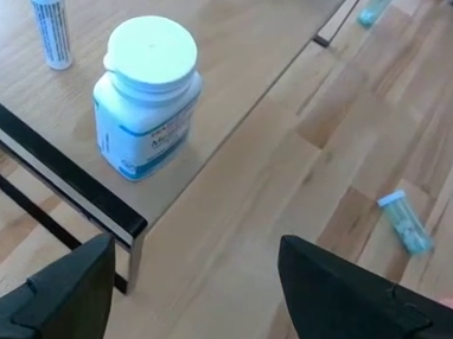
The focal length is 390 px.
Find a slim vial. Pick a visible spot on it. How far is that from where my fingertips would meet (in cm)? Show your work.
Where the fingertips would meet: pixel (205, 254), depth ≈ 11.0 cm
Slim vial: pixel (50, 24), depth ≈ 22.4 cm
Forward = object depth - fingertip depth = 22.4 - 11.0 = 11.4 cm
Right of the fingertips ≈ -8.0 cm
Down from the fingertips ≈ -11.4 cm
Straight-line distance = sqrt(forward^2 + right^2 + down^2) = sqrt(11.4^2 + (-8.0)^2 + (-11.4)^2) = 18.0 cm
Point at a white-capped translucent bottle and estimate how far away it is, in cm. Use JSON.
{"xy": [147, 89], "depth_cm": 16.2}
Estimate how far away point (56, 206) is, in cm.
37.2
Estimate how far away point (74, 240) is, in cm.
36.1
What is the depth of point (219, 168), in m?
0.410
